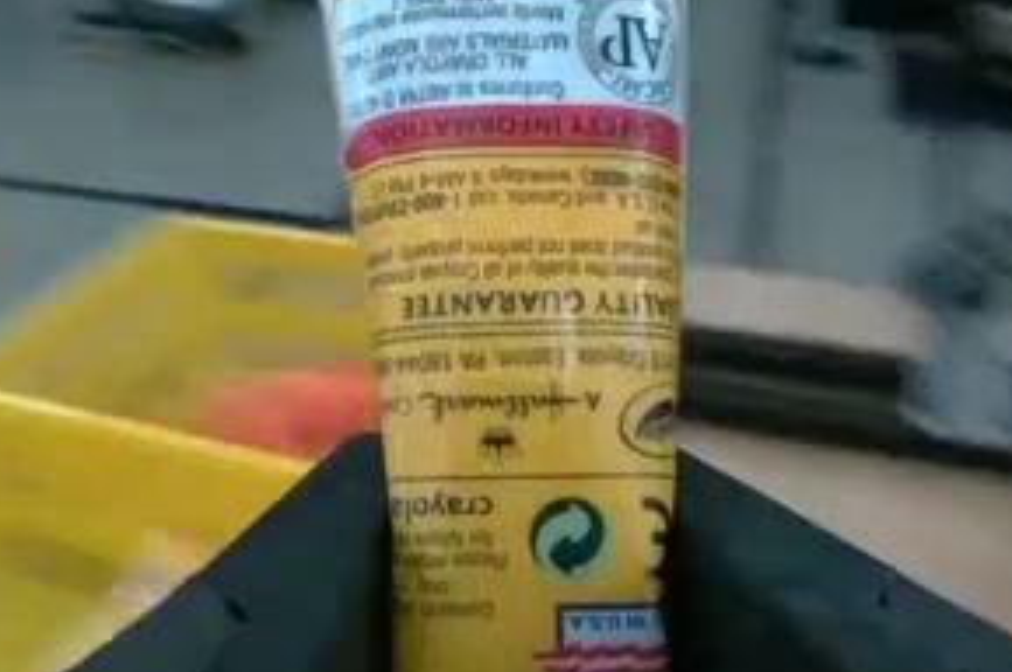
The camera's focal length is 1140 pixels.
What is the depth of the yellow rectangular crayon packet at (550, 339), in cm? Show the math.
True size ≈ 2.4 cm
Opposite edges: (372, 339), (677, 339)
Apparent size = 677 − 372 = 305 px
Distance = focal length × true size / apparent size = 1140 × 2.4 / 305 = 9.0 cm
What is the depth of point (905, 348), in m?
0.626
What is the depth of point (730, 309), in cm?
68.8
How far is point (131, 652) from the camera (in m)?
0.064
